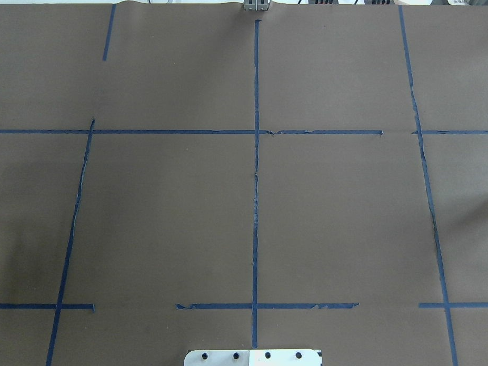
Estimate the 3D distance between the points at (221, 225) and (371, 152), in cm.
39.9
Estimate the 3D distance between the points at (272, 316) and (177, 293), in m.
0.204
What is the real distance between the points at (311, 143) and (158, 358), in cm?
57.1
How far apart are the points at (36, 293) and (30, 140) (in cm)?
36.7
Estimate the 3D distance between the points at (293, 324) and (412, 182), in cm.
42.0
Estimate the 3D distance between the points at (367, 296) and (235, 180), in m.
0.384
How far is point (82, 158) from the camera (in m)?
0.866
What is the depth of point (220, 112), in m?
0.917
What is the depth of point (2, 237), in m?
0.796
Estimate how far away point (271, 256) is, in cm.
79.3
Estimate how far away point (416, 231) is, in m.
0.816
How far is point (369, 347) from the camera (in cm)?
73.0
